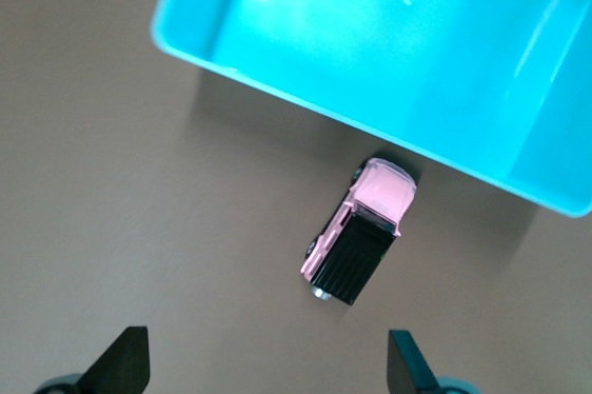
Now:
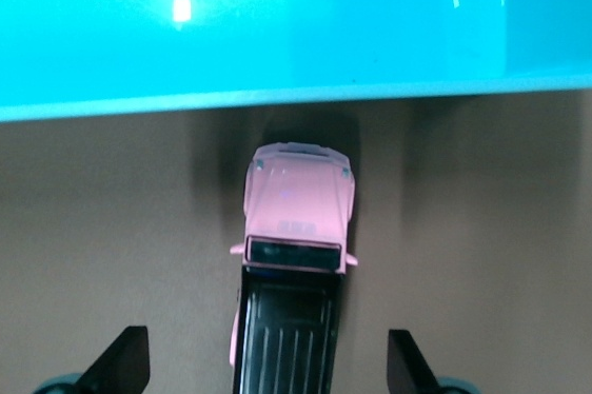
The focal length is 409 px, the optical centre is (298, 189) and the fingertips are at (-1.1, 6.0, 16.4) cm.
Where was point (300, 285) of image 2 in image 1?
[375, 233]
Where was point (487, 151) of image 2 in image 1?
[479, 211]
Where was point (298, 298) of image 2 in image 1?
[369, 238]
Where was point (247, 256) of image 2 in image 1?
[354, 209]
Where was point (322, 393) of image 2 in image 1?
[357, 290]
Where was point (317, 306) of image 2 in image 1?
[377, 245]
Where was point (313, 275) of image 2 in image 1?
[382, 231]
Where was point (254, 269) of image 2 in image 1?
[357, 216]
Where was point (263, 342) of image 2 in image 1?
[344, 251]
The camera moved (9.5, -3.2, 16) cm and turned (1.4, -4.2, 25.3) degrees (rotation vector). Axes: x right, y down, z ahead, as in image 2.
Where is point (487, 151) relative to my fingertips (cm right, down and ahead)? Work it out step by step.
In image 1: (479, 211)
Lens distortion: small
Without the rotation = (479, 211) rotated by (-1.4, 4.2, -25.3) degrees = (509, 133)
Disparity in x = 509 - 487 = 22 px
Pixels from centre = 509 - 298 = 211 px
Depth = (focal length × move right - pixels from centre × move ahead) / disparity = (409 × 9.5 - 211 × 16) / 22 = (3885.5 - 3376) / 22 = 509.5 / 22 = 23.2 cm
Right of the camera = (x - centre x) × depth / focal length = (487 - 298) × 23.2 / 409 = 10.7 cm
Down from the camera = (y - centre y) × depth / focal length = (151 - 189) × 23.2 / 409 = -2.2 cm
From the fingertips = (right, down, depth) - fingertips = (10.7, -2.2, 23.2) - (-1.1, 6.0, 16.4) = (11.8, -8.2, 6.8) cm
If I closed now, would that point be between the fingertips? no
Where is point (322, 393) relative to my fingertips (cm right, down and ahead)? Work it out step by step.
In image 1: (357, 290)
Lens distortion: small
Without the rotation = (357, 290) rotated by (-1.4, 4.2, -25.3) degrees = (428, 260)
Disparity in y = 260 - 393 = -133 px
Pixels from centre = 260 - 189 = 71 px
Depth = (focal length × move down - pixels from centre × move ahead) / disparity = (409 × (-3.2) - 71 × 16) / (-133) = (-1308.8 - 1136) / (-133) = -2444.8 / (-133) = 18.4 cm
Right of the camera = (x - centre x) × depth / focal length = (322 - 298) × 18.4 / 409 = 1.1 cm
Down from the camera = (y - centre y) × depth / focal length = (393 - 189) × 18.4 / 409 = 9.2 cm
From the fingertips = (right, down, depth) - fingertips = (1.1, 9.2, 18.4) - (-1.1, 6.0, 16.4) = (2.2, 3.2, 2.0) cm
If I closed now, would that point be between the fingertips? no
